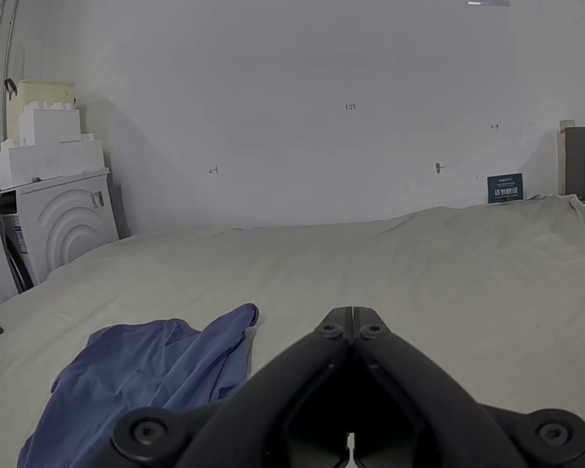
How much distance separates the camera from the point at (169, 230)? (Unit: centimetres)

135 cm.

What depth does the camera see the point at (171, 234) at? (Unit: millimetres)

1286 mm.

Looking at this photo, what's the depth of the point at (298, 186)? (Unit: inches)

48 in.

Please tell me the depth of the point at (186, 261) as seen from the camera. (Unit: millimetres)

937 mm.

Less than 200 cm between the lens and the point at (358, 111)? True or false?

True.

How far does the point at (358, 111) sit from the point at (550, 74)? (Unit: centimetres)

92 cm.

